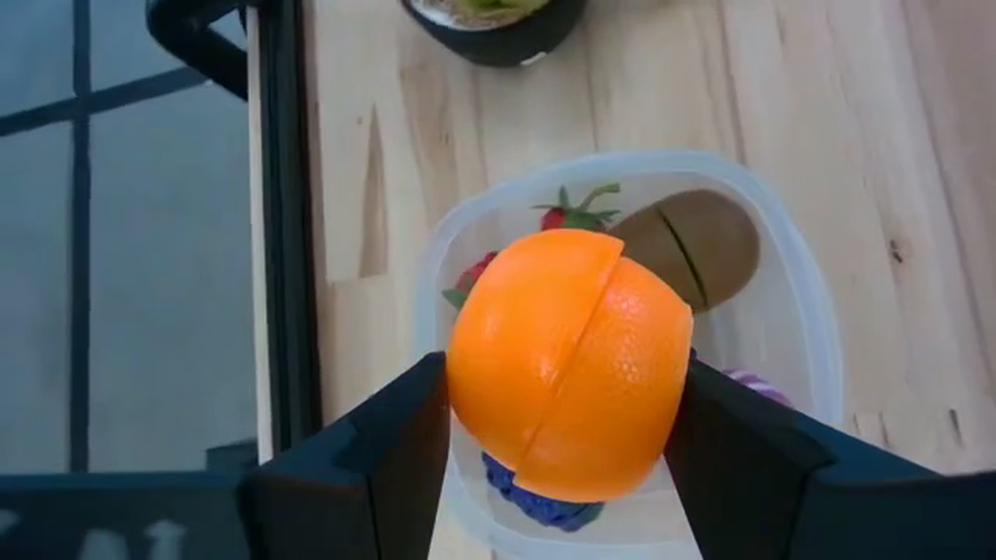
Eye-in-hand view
Would the orange toy fruit at 568,350 need a longer hook than the strawberry at 565,217 to pull it in to the camera?
a. no
b. yes
a
If a lamp at the camera lit two equally pale objects, which would get more light, the orange toy fruit at 568,350 or the strawberry at 565,217?
a. the strawberry
b. the orange toy fruit
b
